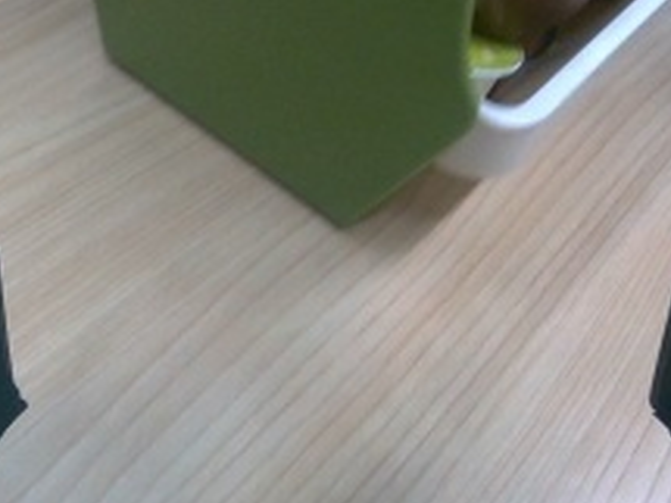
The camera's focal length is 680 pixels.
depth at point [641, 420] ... 18.8cm
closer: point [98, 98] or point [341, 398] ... point [341, 398]
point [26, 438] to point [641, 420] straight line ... 16.1cm
